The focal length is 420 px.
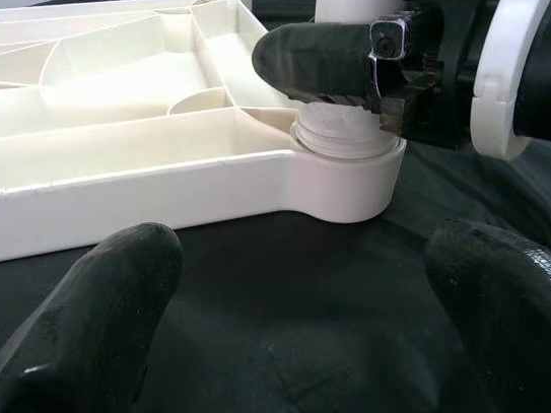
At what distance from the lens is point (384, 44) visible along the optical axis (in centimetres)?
11.3

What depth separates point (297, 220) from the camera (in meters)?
0.192

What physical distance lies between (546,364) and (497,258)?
0.063 ft

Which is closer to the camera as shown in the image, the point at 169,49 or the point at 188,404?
the point at 188,404

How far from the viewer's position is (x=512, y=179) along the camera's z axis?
218 millimetres

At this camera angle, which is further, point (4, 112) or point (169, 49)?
point (169, 49)

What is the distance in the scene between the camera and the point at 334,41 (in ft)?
0.415

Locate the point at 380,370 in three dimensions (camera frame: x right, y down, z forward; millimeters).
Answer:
(36, 56, 140)

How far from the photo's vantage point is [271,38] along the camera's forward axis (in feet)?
0.487

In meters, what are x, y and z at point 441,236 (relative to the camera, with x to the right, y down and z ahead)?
(0.037, 0.007, 0.092)

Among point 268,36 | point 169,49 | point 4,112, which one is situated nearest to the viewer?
point 268,36

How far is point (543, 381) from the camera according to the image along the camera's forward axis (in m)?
0.062

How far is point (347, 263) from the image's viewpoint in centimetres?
17.5

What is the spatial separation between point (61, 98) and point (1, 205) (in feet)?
0.238

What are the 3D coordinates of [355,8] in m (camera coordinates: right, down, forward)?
(0.025, -0.062, 0.132)

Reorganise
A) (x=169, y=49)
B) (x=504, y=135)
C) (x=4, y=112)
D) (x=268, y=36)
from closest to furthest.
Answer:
1. (x=504, y=135)
2. (x=268, y=36)
3. (x=4, y=112)
4. (x=169, y=49)

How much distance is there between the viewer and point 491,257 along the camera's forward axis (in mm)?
75

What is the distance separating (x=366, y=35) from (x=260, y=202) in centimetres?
8.4

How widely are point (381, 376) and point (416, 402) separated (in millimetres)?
13

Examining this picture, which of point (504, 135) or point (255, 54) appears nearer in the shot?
point (504, 135)

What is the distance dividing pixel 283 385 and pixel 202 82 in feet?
0.669

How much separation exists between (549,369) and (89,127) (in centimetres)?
16.5

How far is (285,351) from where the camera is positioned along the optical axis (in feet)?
0.476
